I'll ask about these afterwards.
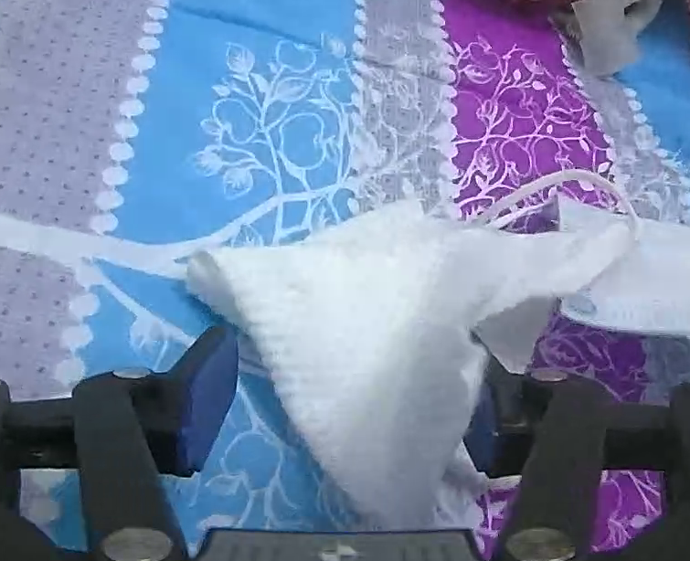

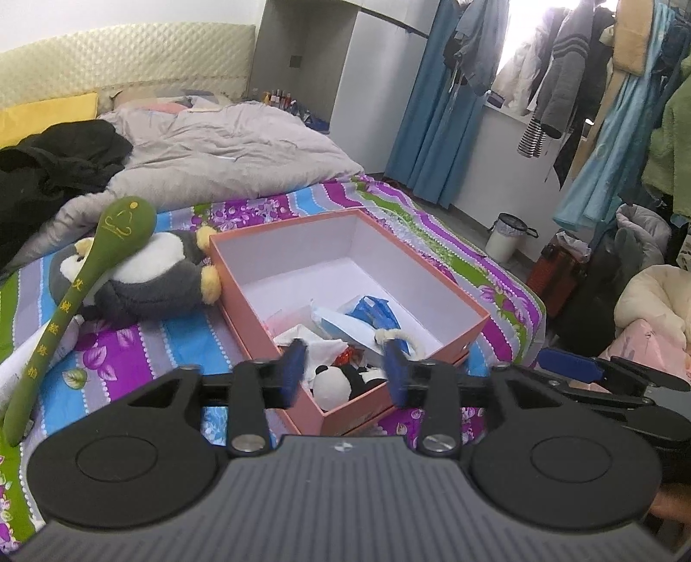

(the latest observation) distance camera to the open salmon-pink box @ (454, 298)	50.1cm
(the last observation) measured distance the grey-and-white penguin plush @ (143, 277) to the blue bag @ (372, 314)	35.5cm
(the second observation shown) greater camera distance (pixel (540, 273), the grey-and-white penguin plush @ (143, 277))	pixel (540, 273)
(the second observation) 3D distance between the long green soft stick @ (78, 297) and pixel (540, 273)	188.8cm
